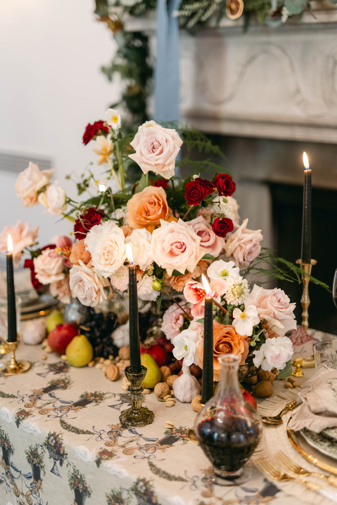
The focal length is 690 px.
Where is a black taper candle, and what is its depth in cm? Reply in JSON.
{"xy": [208, 352], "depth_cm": 114.5}
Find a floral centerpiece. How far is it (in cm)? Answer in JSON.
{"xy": [165, 243], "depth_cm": 125.5}
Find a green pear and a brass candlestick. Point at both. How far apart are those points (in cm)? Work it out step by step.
Green pear: pixel (151, 371), depth ≈ 137.8 cm
Brass candlestick: pixel (305, 291), depth ≈ 147.9 cm
Offset across the image ≈ 36.2 cm
Depth offset = 147.9 - 137.8 = 10.1 cm
Total distance = √(offset across the image² + depth offset²) = √(36.2² + 10.1²) = 37.6 cm
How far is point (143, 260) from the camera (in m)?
1.324
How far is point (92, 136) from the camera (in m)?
1.474
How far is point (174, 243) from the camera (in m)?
1.256
